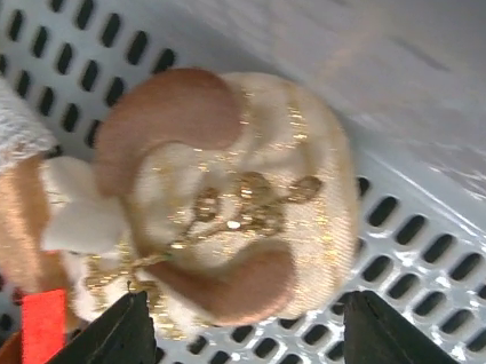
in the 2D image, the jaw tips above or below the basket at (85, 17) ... below
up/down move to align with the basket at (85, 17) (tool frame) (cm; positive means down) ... -5
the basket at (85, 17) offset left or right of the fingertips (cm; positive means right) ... -4
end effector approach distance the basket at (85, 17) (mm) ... 50
